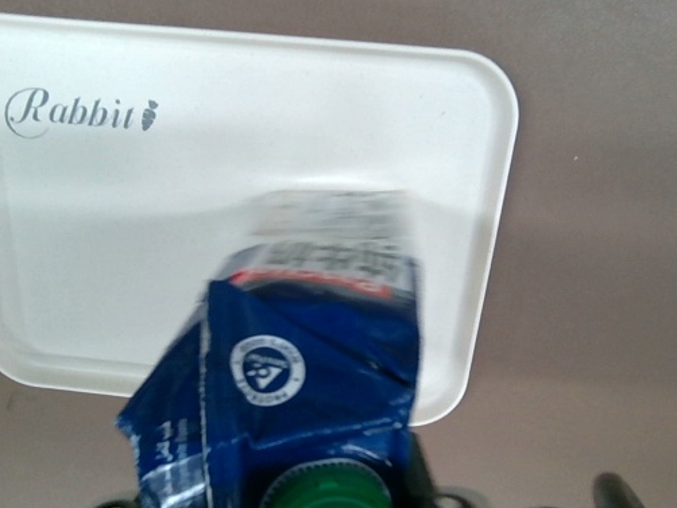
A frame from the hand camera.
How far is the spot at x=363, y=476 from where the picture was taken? 11.1 centimetres
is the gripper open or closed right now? can't tell, it's mostly hidden
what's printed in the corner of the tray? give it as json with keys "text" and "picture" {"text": "Rabbit", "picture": "a small carrot"}
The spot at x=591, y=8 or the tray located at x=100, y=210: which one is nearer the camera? the spot at x=591, y=8
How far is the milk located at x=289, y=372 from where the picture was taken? 11.8 centimetres
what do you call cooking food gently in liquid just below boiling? simmering
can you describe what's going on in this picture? a blue carton with a green cap is right up close to the camera, at the bottom of the view. beyond it there's a white tray with rounded corners on a plain brownish surface. bits of something dark show along the bottom edge.
